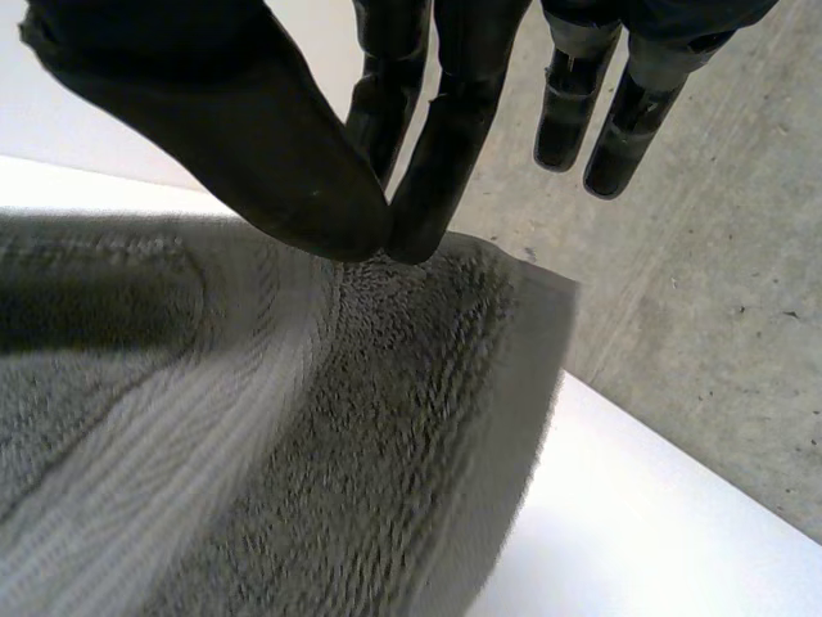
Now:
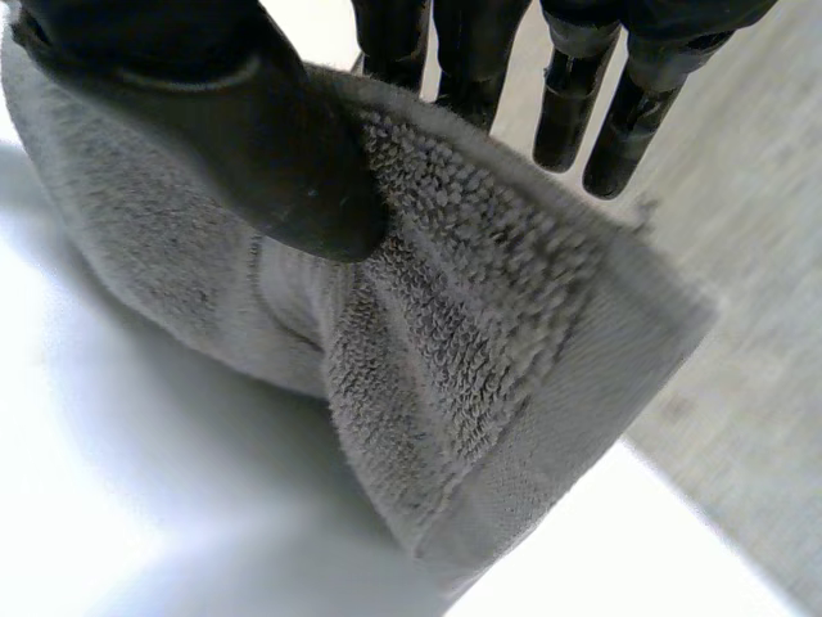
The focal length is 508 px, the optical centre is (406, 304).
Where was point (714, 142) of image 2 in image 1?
[783, 115]
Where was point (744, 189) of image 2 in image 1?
out of view
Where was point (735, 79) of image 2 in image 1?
[791, 36]
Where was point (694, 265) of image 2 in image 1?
[795, 267]
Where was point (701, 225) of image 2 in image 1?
[793, 217]
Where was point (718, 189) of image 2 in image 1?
[804, 169]
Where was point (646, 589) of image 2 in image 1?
out of view
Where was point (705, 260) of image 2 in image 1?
[810, 258]
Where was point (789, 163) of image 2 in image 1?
out of view
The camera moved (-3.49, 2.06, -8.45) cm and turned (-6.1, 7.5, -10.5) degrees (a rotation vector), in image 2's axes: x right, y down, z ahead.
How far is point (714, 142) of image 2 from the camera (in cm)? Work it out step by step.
Same point in image 1: (783, 115)
Lens distortion: small
Without the rotation = (783, 115) rotated by (6.1, -7.5, 10.5) degrees = (731, 135)
Parallax in x = 731 - 714 = 17 px
Pixels from centre = 731 - 406 = 325 px
Depth = (focal length * move right - pixels from centre * move ahead) / parallax = (508 * (-3.49) - 325 * (-8.45)) / 17 = (-1772.92 - (-2746.25)) / 17 = 973.33 / 17 = 57.3 cm
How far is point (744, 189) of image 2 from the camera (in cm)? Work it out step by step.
Same point in image 1: out of view, so can't triangulate
Depth by eye: about 55.6 cm
